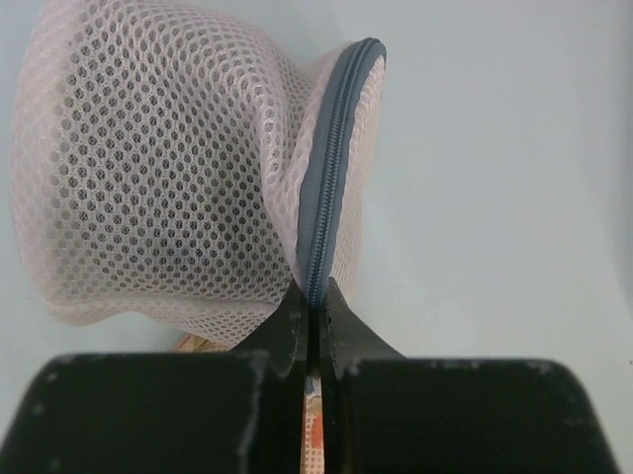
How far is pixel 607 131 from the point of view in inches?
10.03

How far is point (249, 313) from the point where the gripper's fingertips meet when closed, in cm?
3.8

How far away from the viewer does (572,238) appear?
257mm

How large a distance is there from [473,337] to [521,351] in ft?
0.113

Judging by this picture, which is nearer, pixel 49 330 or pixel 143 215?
pixel 143 215

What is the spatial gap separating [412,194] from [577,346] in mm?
152

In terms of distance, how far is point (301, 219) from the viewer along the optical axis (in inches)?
4.62

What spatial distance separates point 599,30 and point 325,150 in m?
0.255

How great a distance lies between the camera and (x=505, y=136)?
25.6cm

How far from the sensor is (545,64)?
25.5 cm

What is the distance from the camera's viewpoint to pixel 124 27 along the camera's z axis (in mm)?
140

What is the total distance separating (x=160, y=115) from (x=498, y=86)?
0.218 meters

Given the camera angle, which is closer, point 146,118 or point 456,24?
point 146,118

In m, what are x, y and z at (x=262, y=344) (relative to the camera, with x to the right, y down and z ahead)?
(-0.013, 0.023, 0.084)

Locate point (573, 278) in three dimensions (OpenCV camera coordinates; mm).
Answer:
(170, 26, 257)

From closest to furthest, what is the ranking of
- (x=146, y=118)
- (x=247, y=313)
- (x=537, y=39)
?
1. (x=146, y=118)
2. (x=247, y=313)
3. (x=537, y=39)

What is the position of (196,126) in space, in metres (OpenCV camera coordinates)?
(-0.048, -0.044, 0.150)

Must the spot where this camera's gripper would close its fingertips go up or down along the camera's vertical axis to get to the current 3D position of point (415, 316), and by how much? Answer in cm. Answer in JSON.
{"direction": "down", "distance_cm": 3.4}

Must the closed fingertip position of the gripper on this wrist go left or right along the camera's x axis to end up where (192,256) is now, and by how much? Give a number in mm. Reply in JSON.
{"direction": "left", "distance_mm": 50}

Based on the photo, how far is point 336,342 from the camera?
85mm

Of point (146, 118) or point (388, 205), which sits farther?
point (388, 205)

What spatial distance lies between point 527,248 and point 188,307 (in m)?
0.218

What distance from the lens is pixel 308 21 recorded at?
257 mm

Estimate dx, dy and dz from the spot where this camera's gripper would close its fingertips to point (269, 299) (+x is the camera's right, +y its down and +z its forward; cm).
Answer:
(-2.0, 0.8, 2.0)

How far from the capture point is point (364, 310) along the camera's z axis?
0.261m

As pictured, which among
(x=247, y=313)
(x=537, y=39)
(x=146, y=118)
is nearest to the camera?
(x=146, y=118)

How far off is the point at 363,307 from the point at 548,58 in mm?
207
